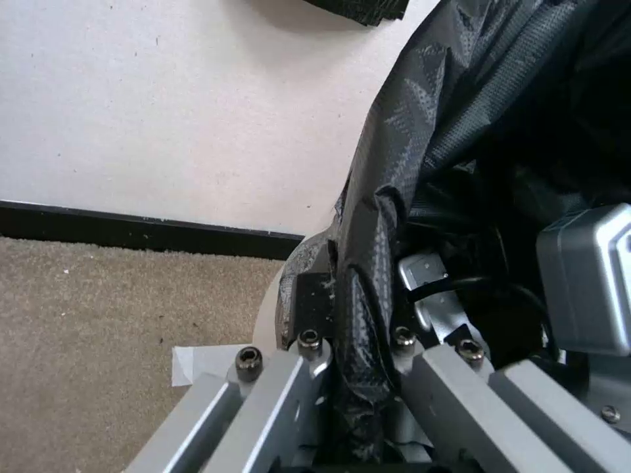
What's the distance from my viewpoint to the surface at x=271, y=176? -> roughly 0.530 m
what is distance of the surface at x=302, y=44 to the camera -> roughly 0.382 m
Based on this photo, what's the distance between the surface at x=151, y=368 and the surface at x=233, y=100? -> roughly 0.319 m
Measure how far the surface at x=302, y=44 and the surface at x=271, y=176 are from each other. -> roughly 0.186 m
Is the surface at x=233, y=100 or the surface at x=171, y=257 the nearer one? -> the surface at x=233, y=100
I'd like the distance from the camera to the surface at x=151, y=368. -> roughly 0.475 m
Measure the surface at x=171, y=257 to the surface at x=58, y=156, straight line. -> roughly 0.206 m
